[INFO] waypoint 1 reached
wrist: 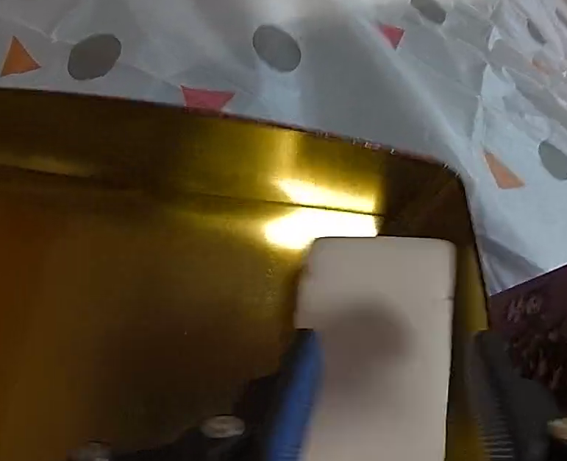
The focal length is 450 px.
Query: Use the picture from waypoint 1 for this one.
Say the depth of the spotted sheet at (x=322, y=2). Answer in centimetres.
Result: 24.9 cm
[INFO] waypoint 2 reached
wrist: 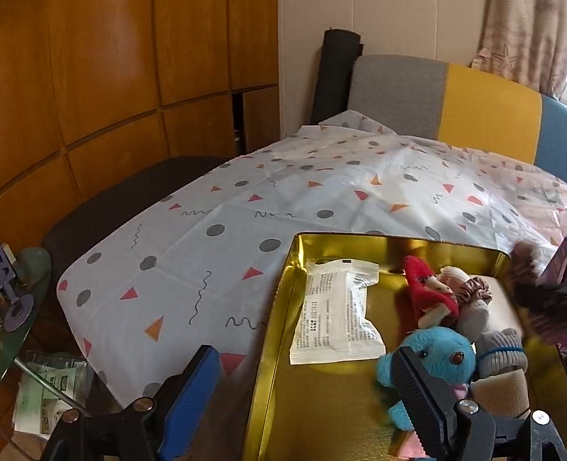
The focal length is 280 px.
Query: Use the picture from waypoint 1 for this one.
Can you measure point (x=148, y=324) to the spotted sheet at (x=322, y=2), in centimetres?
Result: 20.3 cm
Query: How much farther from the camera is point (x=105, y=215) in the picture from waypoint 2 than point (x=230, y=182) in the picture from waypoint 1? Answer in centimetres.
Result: 36.1 cm
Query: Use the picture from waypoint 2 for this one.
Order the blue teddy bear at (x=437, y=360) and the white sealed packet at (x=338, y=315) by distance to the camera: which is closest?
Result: the blue teddy bear
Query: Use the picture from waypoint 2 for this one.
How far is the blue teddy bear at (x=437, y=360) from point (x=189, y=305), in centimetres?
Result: 25.9 cm
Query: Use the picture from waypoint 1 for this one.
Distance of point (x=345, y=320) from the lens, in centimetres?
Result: 15.3 cm
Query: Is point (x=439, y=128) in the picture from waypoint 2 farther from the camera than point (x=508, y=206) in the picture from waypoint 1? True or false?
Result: true
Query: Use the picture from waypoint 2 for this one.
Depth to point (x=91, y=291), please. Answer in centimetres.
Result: 32.6 cm
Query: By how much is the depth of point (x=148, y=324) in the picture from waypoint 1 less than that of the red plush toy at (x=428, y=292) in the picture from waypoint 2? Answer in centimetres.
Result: 4.8 cm
